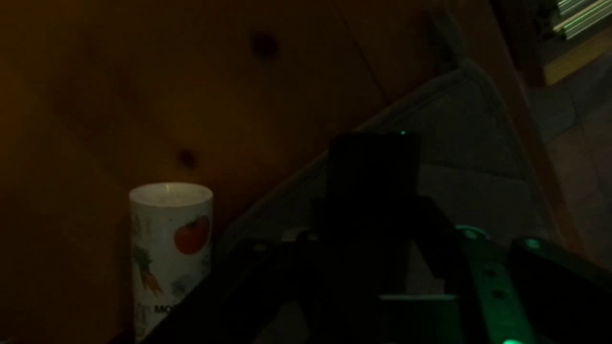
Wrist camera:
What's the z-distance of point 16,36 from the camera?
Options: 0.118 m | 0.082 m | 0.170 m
0.170 m
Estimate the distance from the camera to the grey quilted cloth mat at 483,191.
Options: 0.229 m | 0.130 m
0.229 m
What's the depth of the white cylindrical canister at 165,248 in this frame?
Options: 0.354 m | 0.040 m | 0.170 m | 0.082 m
0.170 m
